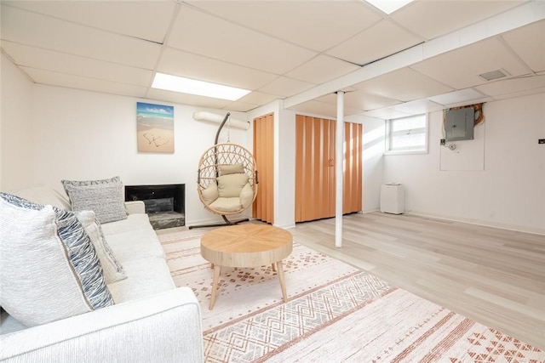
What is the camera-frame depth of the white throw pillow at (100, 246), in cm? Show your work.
Opposite edges: (82, 210), (117, 281)
Real span across the line of sight ≈ 41.9 cm
Span in the image = √((117 - 82)² + (281 - 210)²) = 79 px
Focal length ≈ 240 px
Distance from the camera = focal length · real span / span in the image = 240 · 41.9 / 79 = 127.3 cm
